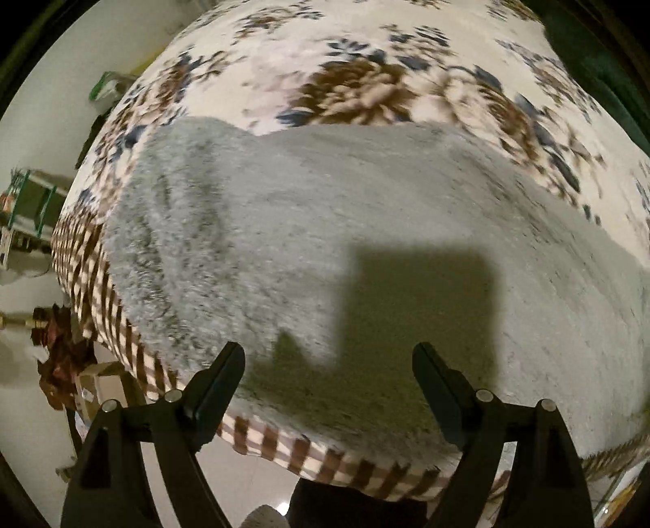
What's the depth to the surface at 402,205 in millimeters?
180 millimetres
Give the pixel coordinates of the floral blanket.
358,81
